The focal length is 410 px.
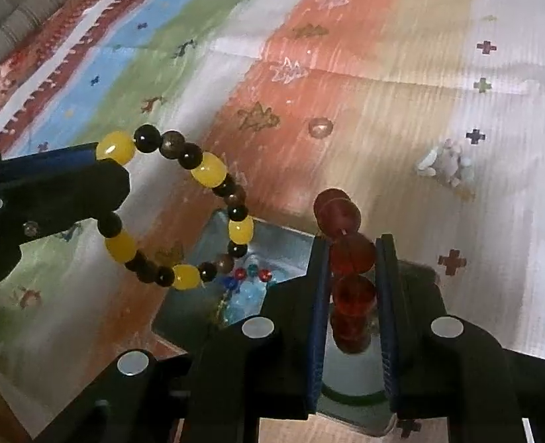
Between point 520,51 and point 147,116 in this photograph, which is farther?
point 147,116

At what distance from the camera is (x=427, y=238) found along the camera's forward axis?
273 mm

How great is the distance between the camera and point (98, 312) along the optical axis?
0.305m

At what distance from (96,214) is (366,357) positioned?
188 mm

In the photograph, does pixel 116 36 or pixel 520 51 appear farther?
pixel 116 36

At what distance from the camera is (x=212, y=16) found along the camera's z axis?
471mm

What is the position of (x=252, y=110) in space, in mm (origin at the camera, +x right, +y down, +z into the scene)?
(-20, -102, 370)

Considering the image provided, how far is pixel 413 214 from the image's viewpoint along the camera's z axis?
28.4 cm

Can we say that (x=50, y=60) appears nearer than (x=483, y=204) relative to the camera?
No

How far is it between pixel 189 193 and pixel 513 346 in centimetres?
27.0

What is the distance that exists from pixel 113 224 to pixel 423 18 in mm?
392

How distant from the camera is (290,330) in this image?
0.282 ft

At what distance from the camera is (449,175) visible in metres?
0.289

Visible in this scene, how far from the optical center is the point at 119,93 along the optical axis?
45.0cm

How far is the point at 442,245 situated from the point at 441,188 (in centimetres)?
4.7

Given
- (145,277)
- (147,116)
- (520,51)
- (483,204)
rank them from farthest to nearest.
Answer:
(147,116) → (520,51) → (483,204) → (145,277)

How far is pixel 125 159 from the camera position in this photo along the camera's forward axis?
0.429 feet

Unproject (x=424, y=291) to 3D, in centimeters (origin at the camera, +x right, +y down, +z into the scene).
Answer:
(3.6, 1.8, 9.4)

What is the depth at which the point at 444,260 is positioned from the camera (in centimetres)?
26.1

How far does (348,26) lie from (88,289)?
1.213 feet

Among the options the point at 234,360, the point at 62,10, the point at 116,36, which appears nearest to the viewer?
the point at 234,360

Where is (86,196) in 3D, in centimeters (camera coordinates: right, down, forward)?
(-5.9, -0.6, 11.9)

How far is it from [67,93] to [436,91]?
0.463 meters
